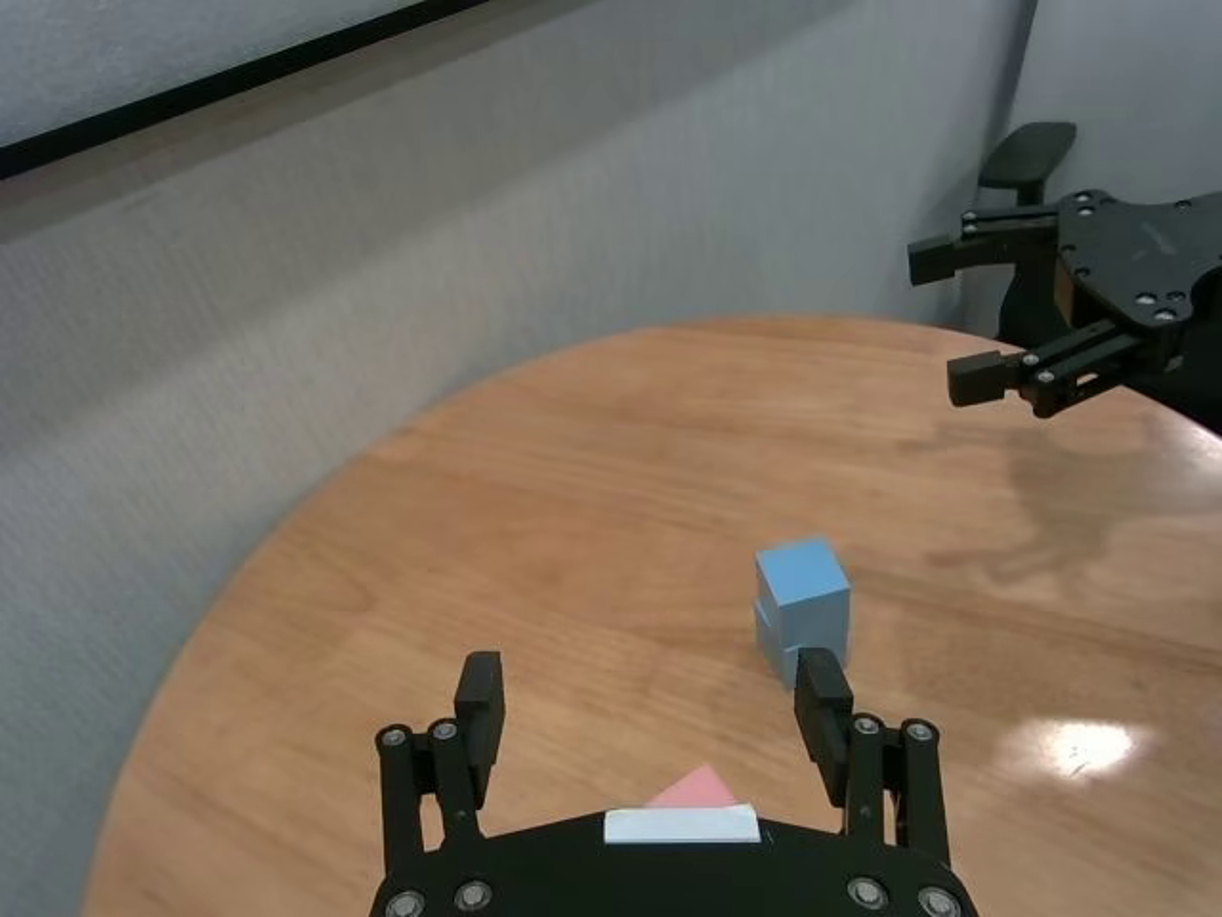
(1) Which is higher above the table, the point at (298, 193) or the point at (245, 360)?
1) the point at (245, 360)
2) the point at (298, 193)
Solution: 2
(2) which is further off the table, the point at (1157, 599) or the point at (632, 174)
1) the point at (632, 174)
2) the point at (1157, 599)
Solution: 1
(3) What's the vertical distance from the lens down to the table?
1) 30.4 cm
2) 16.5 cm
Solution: 1
